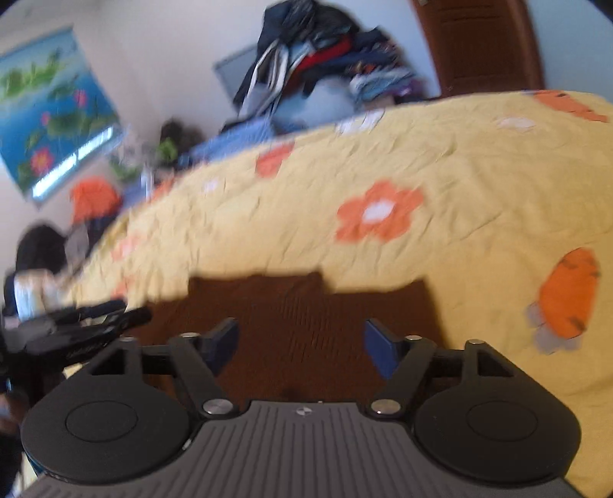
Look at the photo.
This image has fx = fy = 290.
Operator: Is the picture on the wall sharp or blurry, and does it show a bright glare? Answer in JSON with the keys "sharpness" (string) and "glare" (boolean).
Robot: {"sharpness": "blurry", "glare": true}
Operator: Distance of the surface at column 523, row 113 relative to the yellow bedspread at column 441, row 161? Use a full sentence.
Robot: The straight-line distance between the yellow bedspread at column 441, row 161 and the surface at column 523, row 113 is 21.1cm.
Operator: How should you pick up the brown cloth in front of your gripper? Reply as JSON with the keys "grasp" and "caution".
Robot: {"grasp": "pinch a raised fold or an edge of the fabric between the fingertips and lift slowly", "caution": "avoid catching the bed cover underneath along with it"}
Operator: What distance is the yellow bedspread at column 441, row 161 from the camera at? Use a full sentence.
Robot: The yellow bedspread at column 441, row 161 appears at a camera distance of 29.8cm.
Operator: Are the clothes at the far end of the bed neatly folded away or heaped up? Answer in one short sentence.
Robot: They are heaped up in an untidy pile.
